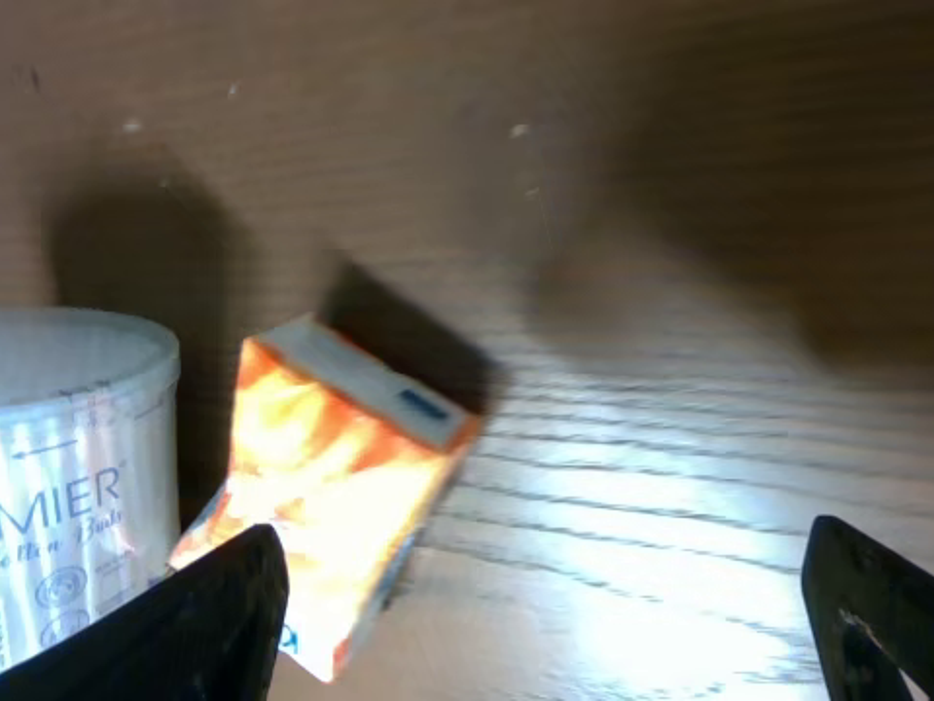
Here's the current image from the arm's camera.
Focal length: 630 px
| the white tub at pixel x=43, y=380 offset from the fingertips along pointing direction | 4.8 centimeters |
| offset from gripper axis to the white tub | Left 10.6 centimeters / up 0.8 centimeters |
| fingertips → the orange box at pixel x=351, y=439 | 5.5 centimeters |
